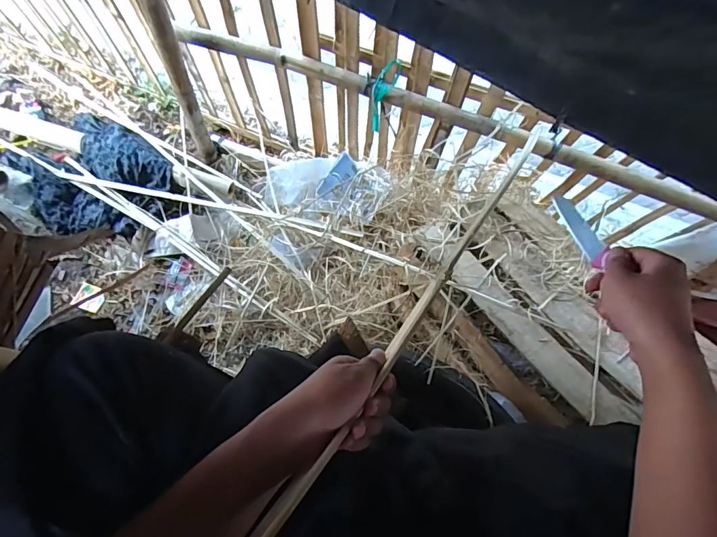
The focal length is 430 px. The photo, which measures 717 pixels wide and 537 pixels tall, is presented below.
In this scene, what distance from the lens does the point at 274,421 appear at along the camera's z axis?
32.9 centimetres

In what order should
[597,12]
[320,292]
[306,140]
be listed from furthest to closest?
[306,140] > [320,292] > [597,12]

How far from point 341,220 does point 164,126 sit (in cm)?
72.9

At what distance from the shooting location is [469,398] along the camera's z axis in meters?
0.719

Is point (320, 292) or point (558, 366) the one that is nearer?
point (558, 366)

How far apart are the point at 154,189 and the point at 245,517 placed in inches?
45.01

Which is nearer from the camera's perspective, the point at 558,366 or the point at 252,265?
the point at 558,366

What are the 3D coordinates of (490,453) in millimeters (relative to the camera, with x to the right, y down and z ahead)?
(131, 187, 425)

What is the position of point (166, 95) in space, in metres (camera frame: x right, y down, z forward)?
(-0.626, -0.561, 1.384)

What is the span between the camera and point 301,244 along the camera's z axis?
1.162m

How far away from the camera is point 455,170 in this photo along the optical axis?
112.0cm

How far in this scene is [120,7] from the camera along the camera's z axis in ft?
3.695

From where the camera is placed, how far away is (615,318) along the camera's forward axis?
404 mm

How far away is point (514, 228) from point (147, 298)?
979 millimetres

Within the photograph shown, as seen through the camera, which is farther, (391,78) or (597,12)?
(391,78)

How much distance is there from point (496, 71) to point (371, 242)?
1.730 feet

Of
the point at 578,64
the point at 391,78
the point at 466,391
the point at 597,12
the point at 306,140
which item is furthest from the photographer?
the point at 306,140

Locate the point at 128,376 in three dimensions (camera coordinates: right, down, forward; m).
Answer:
(-0.197, 0.093, 0.352)

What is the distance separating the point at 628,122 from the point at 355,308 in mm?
646

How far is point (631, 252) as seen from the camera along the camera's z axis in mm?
445

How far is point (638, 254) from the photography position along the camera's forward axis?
43.8 cm

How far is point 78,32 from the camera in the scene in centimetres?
137.2

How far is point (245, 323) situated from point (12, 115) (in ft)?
3.461
